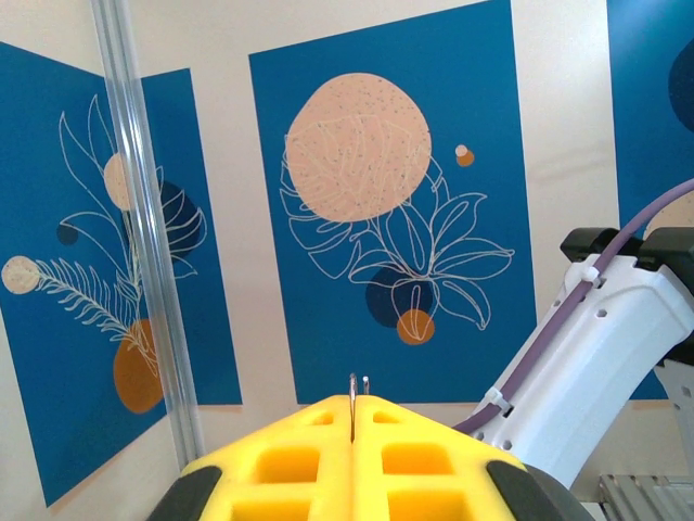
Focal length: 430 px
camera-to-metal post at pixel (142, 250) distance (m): 0.776
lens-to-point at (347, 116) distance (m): 0.690
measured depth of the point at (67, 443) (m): 0.600
